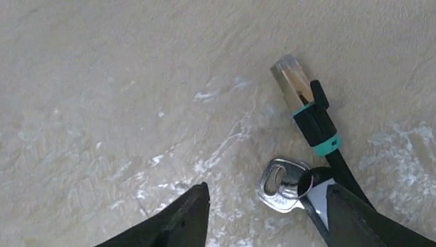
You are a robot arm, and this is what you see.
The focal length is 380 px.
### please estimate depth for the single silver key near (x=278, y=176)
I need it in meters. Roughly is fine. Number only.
0.17

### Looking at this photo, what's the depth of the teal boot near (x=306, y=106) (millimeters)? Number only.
156

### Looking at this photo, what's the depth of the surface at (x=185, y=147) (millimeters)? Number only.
182

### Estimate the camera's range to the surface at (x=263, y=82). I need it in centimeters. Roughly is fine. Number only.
17

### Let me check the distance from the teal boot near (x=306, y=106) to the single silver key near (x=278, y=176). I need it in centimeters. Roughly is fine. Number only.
4

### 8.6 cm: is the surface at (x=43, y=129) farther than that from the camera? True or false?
true

